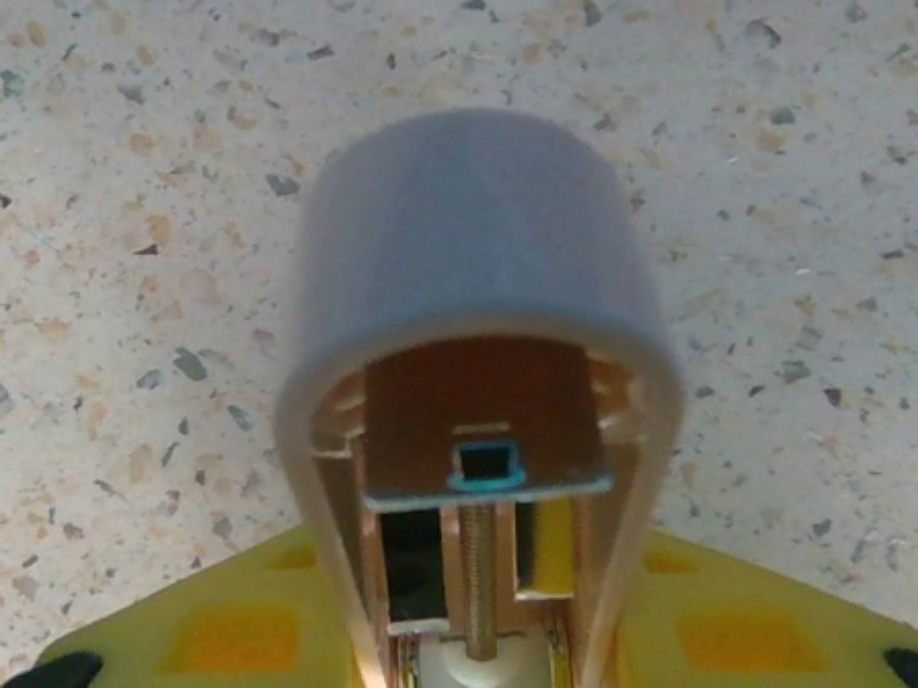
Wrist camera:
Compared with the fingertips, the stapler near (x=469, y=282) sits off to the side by 0.2 centimeters to the left.
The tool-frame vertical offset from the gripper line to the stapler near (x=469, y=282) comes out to 5.0 centimeters up.
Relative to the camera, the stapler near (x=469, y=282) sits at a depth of 4.8 centimeters.
